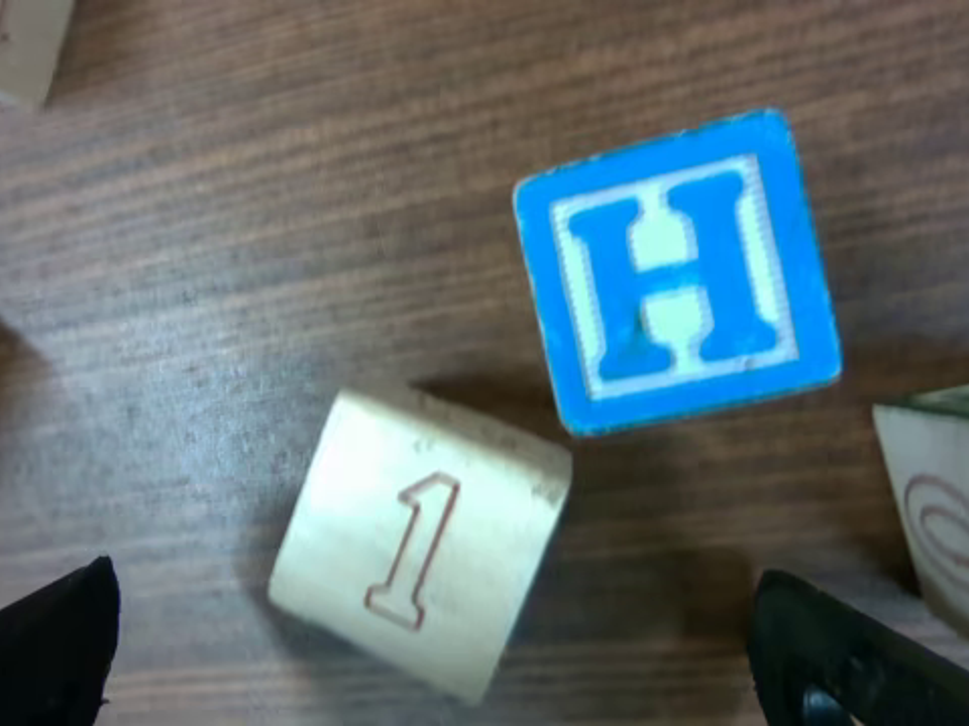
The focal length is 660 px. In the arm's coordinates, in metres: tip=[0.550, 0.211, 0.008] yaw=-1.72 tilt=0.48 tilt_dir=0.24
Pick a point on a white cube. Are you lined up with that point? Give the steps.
White cube: at (433, 495)
Spot straight below the gripper: (432, 601)
Offset right in the image ≈ 0.002 m
Offset up in the image ≈ 0.018 m
Image right, in the arm's axes = (cos(yaw), sin(yaw)) = (cos(-1.72), sin(-1.72)) = (-0.149, -0.989)
Image up, in the arm's axes = (-sin(yaw), cos(yaw)) = (0.989, -0.149)
Move = offset right × image right + offset up × image up = 0.002 × (-0.149, -0.989) + 0.018 × (0.989, -0.149) = (0.018, -0.005) m
New position = tip + move = (0.550, 0.211) + (0.018, -0.005) = (0.568, 0.206) m
Distance to move = √(0.018² + (-0.005)²) = 0.019 m
Lined up (within 0.02 m)? 0.019 < 0.02, so yes
